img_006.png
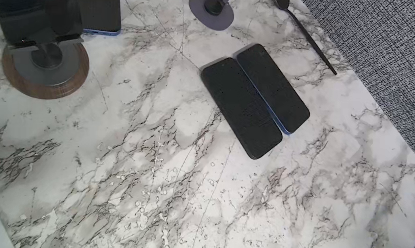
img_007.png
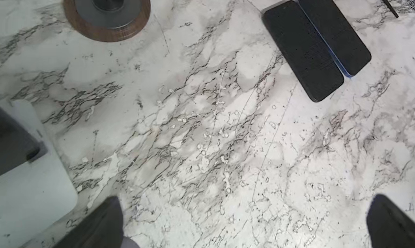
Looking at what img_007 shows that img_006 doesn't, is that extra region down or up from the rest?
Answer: Down
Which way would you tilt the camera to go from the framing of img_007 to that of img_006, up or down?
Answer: Up
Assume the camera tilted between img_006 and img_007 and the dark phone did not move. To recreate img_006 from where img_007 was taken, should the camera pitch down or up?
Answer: Up
